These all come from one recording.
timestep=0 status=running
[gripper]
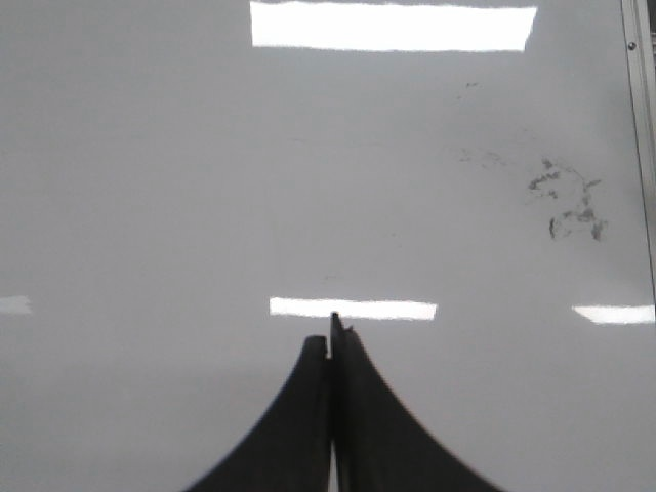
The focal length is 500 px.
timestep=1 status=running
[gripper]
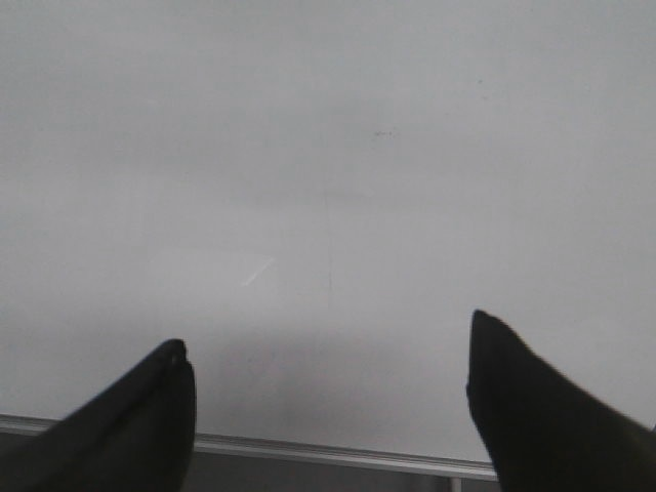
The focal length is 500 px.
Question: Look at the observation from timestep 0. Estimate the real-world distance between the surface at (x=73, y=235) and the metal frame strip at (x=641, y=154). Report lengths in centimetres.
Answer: 40.4

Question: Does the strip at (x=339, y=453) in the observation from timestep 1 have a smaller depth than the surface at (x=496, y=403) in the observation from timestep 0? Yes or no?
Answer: No

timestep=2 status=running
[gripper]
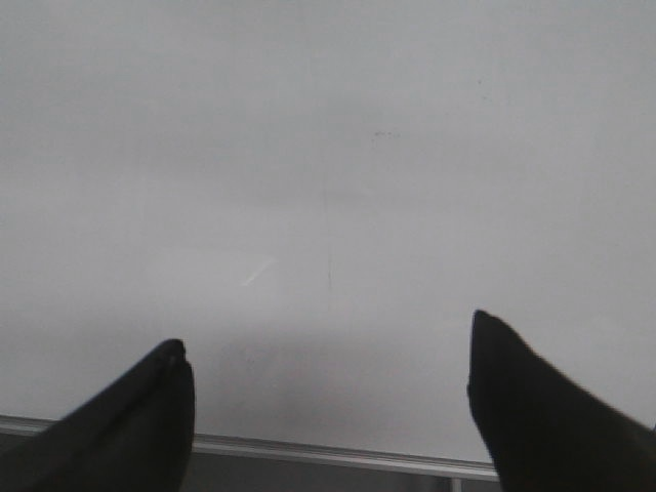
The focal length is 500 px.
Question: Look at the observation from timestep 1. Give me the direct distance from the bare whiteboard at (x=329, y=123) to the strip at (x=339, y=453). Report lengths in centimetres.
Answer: 25.6

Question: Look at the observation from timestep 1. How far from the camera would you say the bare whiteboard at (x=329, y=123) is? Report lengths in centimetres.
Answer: 26.7

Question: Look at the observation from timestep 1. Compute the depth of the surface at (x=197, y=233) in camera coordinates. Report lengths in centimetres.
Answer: 30.3

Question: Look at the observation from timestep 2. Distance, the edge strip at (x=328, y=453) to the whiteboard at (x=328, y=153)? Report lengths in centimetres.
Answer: 24.0

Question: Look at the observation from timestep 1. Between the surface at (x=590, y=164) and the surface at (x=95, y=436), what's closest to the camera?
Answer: surface at (x=95, y=436)

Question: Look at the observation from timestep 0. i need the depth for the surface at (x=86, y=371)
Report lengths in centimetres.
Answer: 33.2

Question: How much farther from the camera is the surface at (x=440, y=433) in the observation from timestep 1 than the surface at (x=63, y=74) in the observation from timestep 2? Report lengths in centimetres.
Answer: 11.0

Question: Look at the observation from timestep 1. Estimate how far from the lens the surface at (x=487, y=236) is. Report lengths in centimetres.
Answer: 29.3

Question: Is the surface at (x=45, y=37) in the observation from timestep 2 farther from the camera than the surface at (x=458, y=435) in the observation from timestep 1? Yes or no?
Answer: No

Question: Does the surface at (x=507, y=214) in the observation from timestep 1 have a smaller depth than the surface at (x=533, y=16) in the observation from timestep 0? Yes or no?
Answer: Yes

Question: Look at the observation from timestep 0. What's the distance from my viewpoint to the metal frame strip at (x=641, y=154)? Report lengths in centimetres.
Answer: 36.5

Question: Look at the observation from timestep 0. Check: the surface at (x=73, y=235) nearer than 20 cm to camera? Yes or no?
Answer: No

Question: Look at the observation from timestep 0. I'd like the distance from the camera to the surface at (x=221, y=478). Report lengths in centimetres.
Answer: 6.4

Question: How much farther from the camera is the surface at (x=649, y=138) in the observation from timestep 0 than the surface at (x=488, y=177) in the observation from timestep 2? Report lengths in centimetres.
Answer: 9.0

